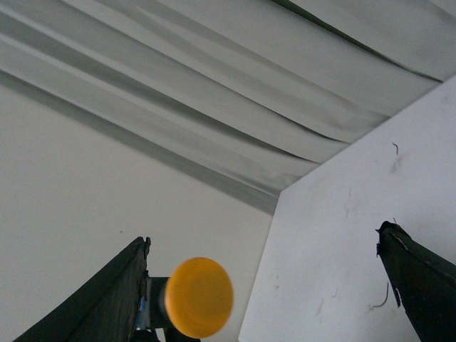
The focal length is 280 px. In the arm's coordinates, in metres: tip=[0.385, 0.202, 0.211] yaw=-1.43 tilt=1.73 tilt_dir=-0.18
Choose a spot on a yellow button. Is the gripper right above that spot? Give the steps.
Yellow button: pixel (198, 293)
Going straight down, the gripper lands: right of the picture
Offset right in the picture: about -0.048 m
Offset up in the picture: about 0.032 m
Picture right, in the arm's axes = (cos(yaw), sin(yaw)) = (cos(-1.43), sin(-1.43)) = (0.140, -0.990)
Picture up, in the arm's axes = (-sin(yaw), cos(yaw)) = (0.990, 0.140)
Move = offset right * picture right + offset up * picture up = -0.048 * (0.140, -0.990) + 0.032 * (0.990, 0.140) = (0.025, 0.052) m
New position = tip + move = (0.385, 0.202) + (0.025, 0.052) = (0.410, 0.254) m
Distance to move = sqrt(0.025^2 + 0.052^2) = 0.058 m
Lined up (within 0.02 m)? 0.058 >= 0.02, so no
